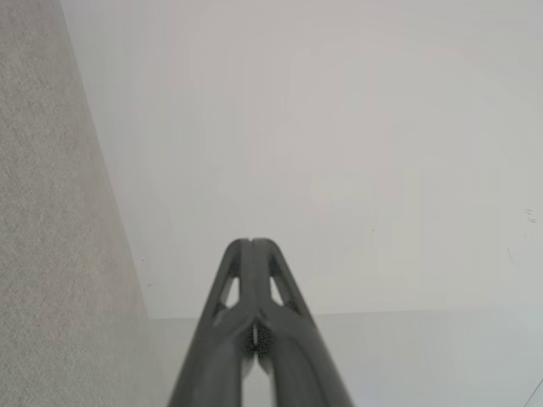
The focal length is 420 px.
Taking the point at 18,155 as the closer one, how much farther is the point at 77,285?
8.0 centimetres
Would you say the point at 43,61 sits under 60 centimetres away from the camera?
Yes
If I'm looking through this camera, how far away is the point at 115,250?
44.0 centimetres
How far does the point at 66,396 lie from the point of view of this shot?
30.4 centimetres
Quick one: depth of the point at 40,189?
27.5 centimetres
Depth of the point at 66,311 from the viewer?
30.8 centimetres
